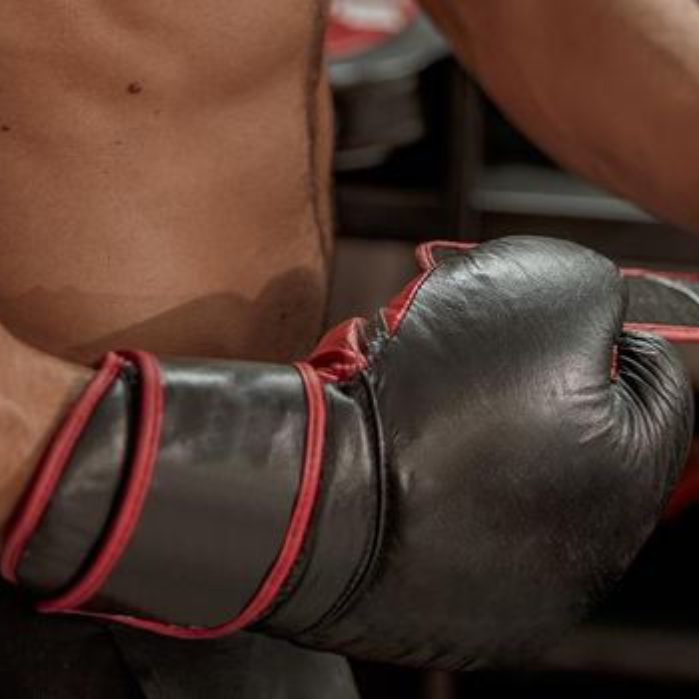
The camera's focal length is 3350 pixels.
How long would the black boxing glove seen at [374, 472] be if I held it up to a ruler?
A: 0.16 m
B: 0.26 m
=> B: 0.26 m
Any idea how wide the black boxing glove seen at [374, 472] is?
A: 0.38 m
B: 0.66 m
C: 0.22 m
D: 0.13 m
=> D: 0.13 m
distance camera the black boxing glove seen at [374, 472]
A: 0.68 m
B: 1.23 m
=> B: 1.23 m
